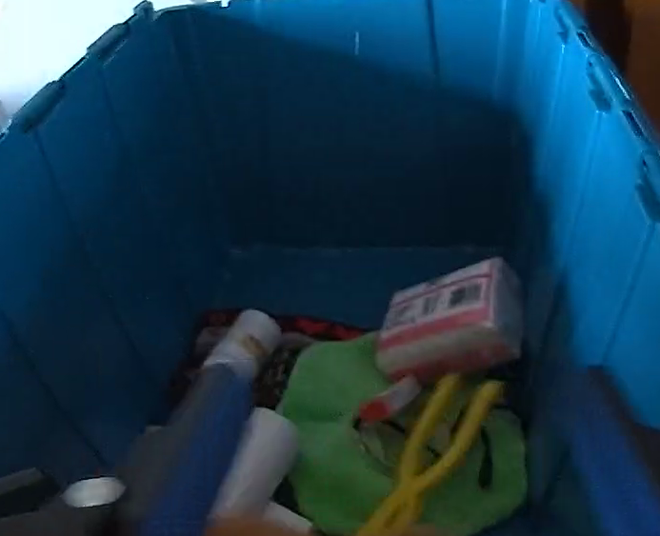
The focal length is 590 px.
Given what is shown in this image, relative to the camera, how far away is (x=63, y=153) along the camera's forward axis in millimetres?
368

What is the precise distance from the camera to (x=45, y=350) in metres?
0.345

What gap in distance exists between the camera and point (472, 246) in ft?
2.040

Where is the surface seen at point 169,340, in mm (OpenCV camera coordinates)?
(-146, 67, 519)

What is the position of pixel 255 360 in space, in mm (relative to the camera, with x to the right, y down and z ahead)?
(-66, 81, 509)

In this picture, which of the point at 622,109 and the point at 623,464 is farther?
the point at 622,109

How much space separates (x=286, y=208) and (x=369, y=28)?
0.720ft

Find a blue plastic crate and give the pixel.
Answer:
(326,102)

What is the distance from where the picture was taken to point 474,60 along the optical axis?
1.628ft

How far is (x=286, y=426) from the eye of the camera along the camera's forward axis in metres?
0.408

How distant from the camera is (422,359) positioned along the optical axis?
46.3cm

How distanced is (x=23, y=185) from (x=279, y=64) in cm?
28.1

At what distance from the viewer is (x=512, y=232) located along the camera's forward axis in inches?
21.48

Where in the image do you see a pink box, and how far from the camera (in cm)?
(454,316), 45.7 cm

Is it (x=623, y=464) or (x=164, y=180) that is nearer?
(x=623, y=464)

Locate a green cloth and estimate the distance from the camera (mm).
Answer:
(345,426), 443 mm

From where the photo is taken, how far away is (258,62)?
527 millimetres

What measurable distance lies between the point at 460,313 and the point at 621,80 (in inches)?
8.96

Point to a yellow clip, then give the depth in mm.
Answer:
(412,482), 397 mm

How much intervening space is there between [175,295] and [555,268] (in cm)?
33.4

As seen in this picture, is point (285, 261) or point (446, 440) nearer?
point (446, 440)
